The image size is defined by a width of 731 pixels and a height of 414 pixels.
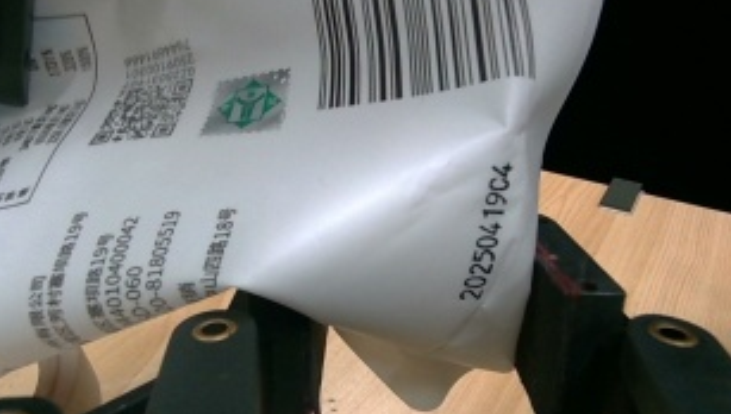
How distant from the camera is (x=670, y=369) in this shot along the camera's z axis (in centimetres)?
6.2

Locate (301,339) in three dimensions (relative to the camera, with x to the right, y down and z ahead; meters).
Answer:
(-0.009, 0.020, 0.076)

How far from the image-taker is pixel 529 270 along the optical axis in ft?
0.254

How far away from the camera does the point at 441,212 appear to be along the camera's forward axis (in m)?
0.070

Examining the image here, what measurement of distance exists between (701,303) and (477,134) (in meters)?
0.264

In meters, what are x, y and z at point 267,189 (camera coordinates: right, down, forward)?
(-0.014, -0.003, 0.075)

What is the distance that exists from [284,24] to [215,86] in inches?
0.61

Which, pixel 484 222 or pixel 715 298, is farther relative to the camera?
pixel 715 298

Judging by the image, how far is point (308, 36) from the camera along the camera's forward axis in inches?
3.24

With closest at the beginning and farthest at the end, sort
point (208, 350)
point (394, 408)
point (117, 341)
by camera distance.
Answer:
point (208, 350) < point (394, 408) < point (117, 341)

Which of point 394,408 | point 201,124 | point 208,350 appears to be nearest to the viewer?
point 208,350

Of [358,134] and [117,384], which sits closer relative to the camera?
[358,134]

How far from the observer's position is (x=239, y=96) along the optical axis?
85 mm

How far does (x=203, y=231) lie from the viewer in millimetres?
75

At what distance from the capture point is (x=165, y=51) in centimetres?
9.0

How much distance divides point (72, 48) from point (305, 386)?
7.1cm

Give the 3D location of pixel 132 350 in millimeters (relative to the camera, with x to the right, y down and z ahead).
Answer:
(-116, 71, 253)

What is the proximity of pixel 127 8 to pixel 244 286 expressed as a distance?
5.6 centimetres

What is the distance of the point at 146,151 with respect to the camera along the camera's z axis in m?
0.085

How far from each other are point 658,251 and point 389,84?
292mm

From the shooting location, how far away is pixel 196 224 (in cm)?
7.6
